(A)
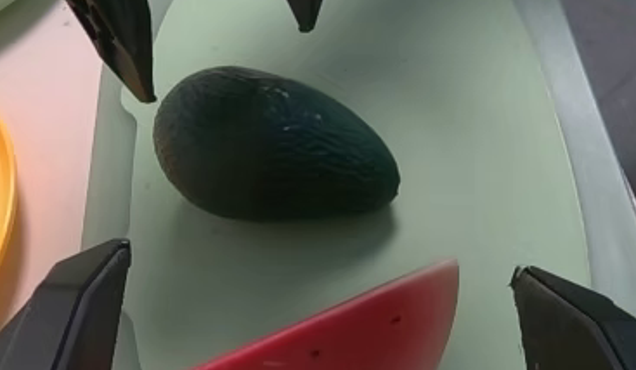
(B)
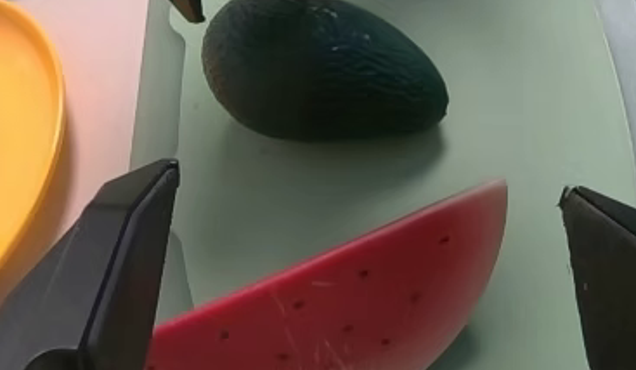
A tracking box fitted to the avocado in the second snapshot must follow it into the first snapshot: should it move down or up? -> down
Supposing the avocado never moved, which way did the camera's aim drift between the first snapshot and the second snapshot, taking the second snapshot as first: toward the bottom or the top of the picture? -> the top
